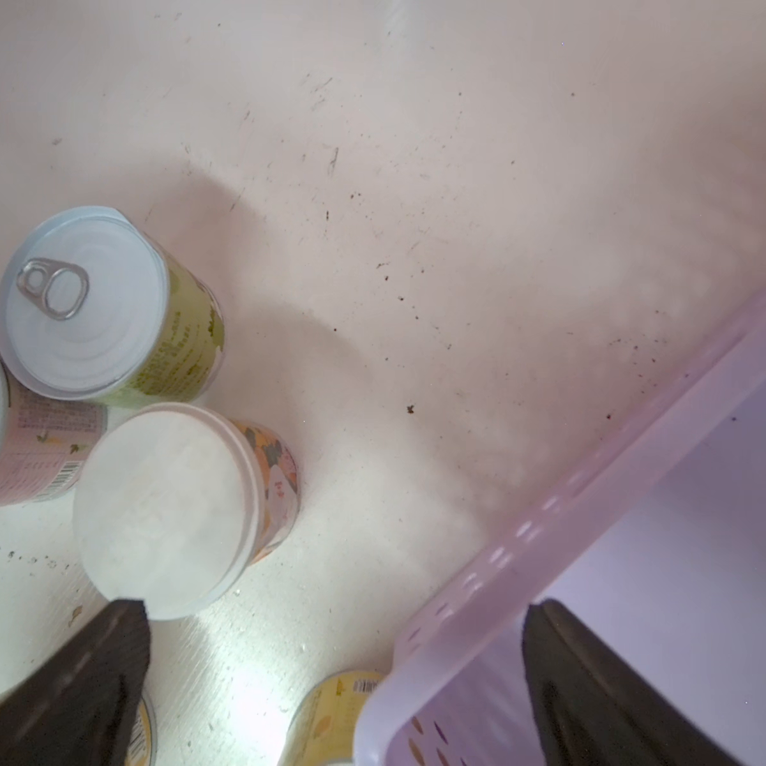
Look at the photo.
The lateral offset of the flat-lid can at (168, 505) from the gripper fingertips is six centimetres left.
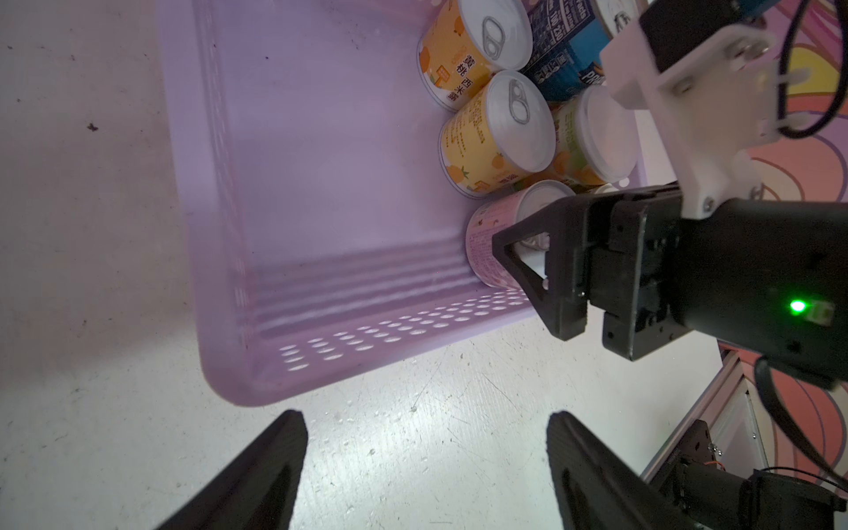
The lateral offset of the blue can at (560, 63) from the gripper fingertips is eleven centimetres right.
